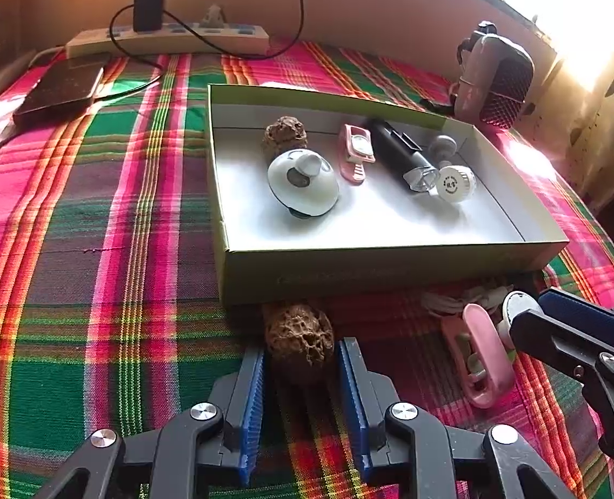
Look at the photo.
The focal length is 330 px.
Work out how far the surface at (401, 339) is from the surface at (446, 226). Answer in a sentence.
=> They're about 10cm apart.
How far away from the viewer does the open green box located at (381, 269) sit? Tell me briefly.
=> 14cm.
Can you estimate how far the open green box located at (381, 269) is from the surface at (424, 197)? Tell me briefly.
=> Straight line: 11cm.
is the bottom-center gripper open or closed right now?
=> partly open
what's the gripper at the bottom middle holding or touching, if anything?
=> a brown, wrinkly walnut-like object between its jaws
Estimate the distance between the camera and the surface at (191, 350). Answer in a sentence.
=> I'd estimate 12cm.
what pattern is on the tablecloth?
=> multicolored plaid
